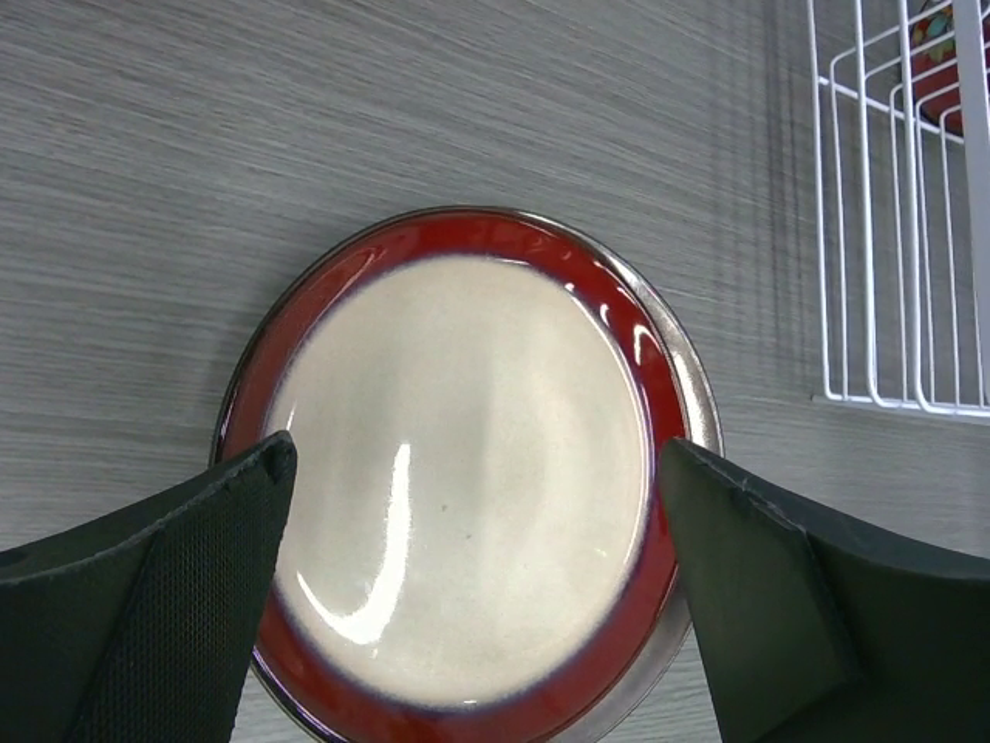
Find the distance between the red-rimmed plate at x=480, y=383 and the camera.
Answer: The camera is 24.7 cm from the red-rimmed plate at x=480, y=383.
